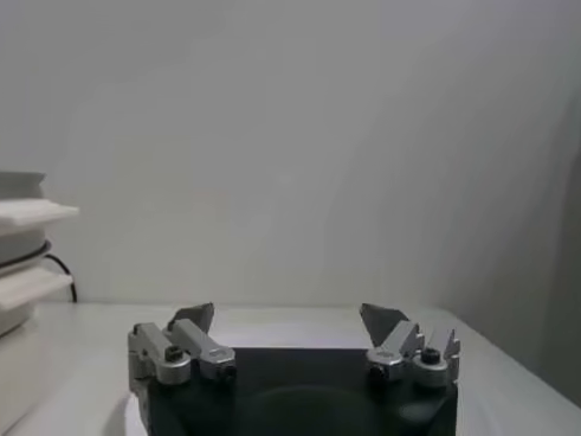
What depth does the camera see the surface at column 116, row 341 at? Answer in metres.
Roughly 0.491 metres.
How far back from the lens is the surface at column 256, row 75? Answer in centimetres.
Maybe 61.2 centimetres.
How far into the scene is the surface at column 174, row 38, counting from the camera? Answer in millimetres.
Roughly 604 millimetres from the viewpoint.
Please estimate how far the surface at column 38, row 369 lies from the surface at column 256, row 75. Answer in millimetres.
It's about 487 millimetres.
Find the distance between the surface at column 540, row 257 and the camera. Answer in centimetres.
The depth is 66.4 centimetres.
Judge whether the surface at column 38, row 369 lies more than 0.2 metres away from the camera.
yes
